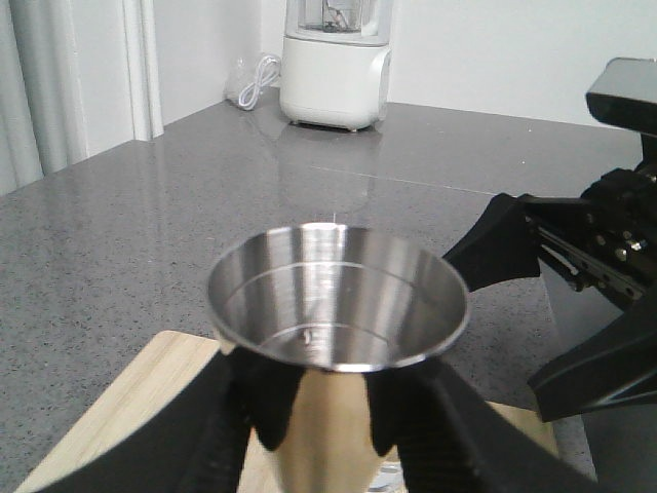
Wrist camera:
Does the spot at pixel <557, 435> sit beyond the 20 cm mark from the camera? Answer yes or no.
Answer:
yes
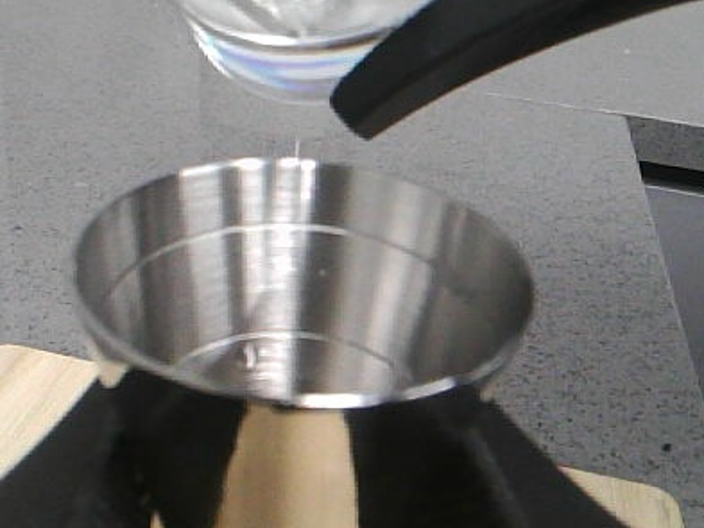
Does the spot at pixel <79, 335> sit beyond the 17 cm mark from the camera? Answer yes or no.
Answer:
yes
